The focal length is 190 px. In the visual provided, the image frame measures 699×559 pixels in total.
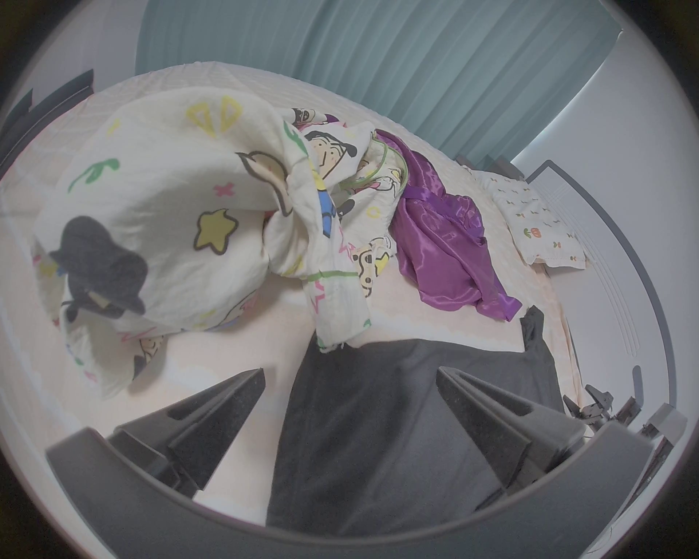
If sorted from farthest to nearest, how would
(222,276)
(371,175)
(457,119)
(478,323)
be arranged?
1. (457,119)
2. (478,323)
3. (371,175)
4. (222,276)

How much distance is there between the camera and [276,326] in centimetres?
12.7

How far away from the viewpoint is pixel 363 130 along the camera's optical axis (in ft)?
0.493

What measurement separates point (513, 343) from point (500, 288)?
0.331 feet

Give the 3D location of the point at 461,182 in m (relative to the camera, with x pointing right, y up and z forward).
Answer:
(0.443, 0.382, 0.623)

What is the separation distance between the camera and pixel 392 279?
0.195 m

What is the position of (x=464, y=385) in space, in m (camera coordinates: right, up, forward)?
(0.050, -0.046, 0.068)

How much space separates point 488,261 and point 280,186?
0.266m

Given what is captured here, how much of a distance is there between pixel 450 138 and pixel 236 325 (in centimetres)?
165.0

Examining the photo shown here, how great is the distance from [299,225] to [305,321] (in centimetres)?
7.3

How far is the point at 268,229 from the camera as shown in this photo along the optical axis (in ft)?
0.283

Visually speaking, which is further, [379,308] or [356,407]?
[379,308]

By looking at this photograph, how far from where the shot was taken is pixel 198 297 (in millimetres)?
65

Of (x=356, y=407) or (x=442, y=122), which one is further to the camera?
(x=442, y=122)

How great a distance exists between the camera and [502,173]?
0.958m

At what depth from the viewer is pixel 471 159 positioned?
1.178 metres

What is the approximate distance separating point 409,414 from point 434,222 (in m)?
0.182

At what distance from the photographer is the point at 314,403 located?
0.099 metres

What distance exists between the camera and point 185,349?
3.66 inches

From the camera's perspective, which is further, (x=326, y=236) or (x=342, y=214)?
(x=342, y=214)

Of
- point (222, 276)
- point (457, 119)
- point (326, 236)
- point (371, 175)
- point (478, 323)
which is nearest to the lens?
point (222, 276)

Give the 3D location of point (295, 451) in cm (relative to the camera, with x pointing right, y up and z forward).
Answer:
(-3.0, -9.7, 8.2)

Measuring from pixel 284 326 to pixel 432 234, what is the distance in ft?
0.538
